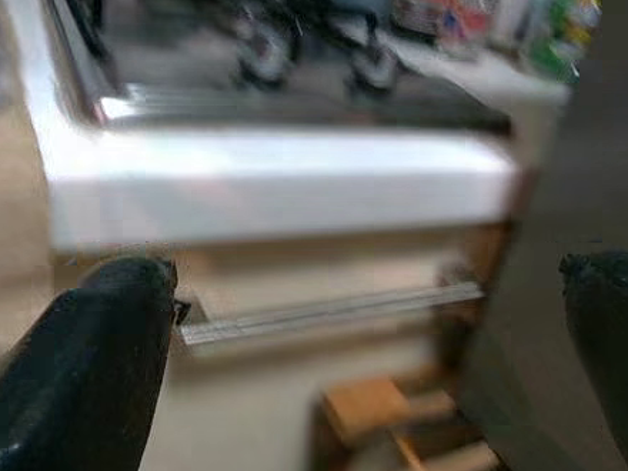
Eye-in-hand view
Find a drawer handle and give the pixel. (328, 313)
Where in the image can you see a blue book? No blue book in this image
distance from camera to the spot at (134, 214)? 242 mm
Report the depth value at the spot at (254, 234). 276 mm
